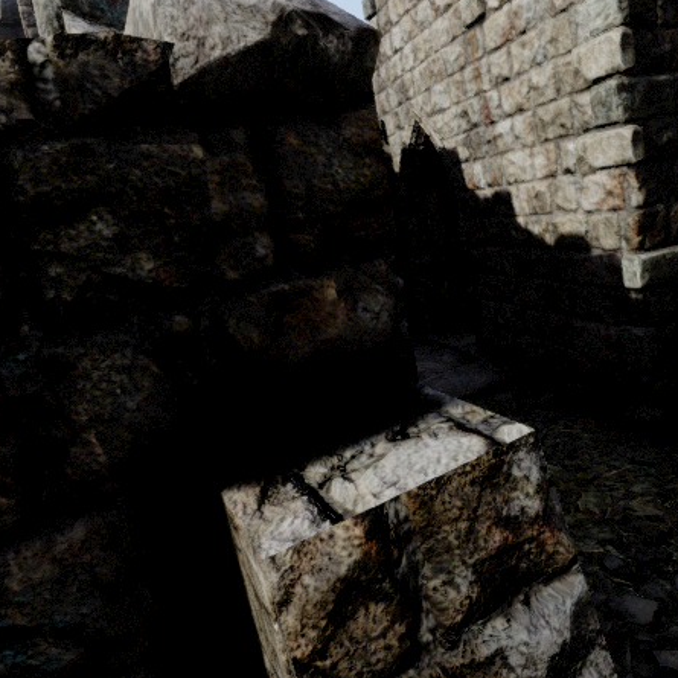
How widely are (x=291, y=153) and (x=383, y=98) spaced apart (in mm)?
8409

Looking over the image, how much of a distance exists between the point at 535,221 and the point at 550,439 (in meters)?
2.60

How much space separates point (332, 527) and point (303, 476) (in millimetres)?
242

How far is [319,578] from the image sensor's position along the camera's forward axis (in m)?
1.12

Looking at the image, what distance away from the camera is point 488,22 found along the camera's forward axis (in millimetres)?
5581

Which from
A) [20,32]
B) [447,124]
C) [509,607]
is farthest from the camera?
[20,32]

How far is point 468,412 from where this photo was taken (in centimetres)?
150

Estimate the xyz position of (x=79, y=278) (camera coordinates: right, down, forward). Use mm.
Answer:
(-647, -159, 1245)

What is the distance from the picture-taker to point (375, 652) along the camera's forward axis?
1146mm

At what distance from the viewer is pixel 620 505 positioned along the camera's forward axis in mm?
3958

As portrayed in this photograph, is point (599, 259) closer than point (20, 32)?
Yes

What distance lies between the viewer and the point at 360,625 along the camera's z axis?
1.14 m

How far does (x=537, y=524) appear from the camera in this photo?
4.29 feet

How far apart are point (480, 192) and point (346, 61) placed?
585 cm

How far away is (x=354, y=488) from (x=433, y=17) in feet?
24.5

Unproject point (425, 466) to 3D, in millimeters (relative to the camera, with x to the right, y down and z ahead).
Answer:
(225, 319, 1277)

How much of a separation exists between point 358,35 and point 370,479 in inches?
51.2

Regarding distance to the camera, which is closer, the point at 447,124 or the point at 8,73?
the point at 8,73

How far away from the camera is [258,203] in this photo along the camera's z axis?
1.41m

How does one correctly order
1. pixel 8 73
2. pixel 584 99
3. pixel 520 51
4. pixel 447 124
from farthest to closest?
1. pixel 447 124
2. pixel 520 51
3. pixel 584 99
4. pixel 8 73

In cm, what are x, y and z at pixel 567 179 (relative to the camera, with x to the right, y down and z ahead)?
(256, -179, 516)

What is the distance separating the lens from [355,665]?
113 cm

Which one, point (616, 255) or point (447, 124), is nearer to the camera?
point (616, 255)
